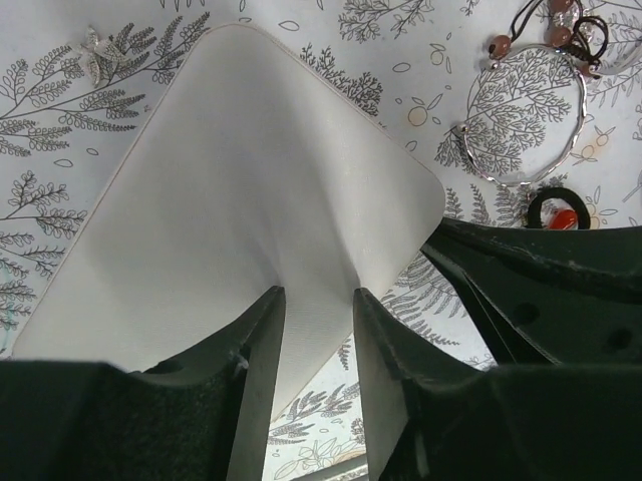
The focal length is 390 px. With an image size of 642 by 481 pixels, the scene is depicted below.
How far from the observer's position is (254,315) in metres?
0.110

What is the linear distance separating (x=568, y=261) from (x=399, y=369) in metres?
0.072

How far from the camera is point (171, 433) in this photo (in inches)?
2.05

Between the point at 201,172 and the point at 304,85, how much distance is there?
0.046m

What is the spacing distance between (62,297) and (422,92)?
171 mm

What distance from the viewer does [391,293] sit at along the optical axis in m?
0.214

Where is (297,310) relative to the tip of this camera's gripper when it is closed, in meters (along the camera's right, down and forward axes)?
(-0.006, 0.007, 0.003)

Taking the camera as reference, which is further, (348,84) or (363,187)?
(348,84)

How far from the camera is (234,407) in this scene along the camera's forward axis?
2.91 inches

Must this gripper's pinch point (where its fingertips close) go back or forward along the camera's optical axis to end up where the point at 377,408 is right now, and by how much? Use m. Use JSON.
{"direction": "back", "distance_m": 0.059}

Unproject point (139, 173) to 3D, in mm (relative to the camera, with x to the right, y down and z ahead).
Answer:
(-63, -25, 133)

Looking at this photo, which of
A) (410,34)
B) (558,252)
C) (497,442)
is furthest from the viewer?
(410,34)

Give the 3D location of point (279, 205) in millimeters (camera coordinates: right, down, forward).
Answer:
(-16, -14, 141)

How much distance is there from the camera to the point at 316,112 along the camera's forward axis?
133mm

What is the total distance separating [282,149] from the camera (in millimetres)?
135

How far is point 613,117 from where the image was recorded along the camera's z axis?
19.5 centimetres

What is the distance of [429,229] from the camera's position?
0.488 feet

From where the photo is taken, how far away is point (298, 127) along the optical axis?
13.4 centimetres

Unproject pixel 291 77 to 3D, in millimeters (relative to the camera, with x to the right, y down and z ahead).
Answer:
(-11, -56, 129)

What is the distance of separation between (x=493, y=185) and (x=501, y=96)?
0.141 ft

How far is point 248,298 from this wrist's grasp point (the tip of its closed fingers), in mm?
25

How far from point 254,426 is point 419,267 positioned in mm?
138

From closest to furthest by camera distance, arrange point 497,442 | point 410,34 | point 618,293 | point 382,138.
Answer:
1. point 497,442
2. point 618,293
3. point 382,138
4. point 410,34

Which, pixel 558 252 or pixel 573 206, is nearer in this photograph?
pixel 558 252

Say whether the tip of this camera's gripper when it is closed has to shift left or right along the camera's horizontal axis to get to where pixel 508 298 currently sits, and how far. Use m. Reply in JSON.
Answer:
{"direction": "right", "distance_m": 0.061}

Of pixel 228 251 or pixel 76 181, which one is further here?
pixel 76 181
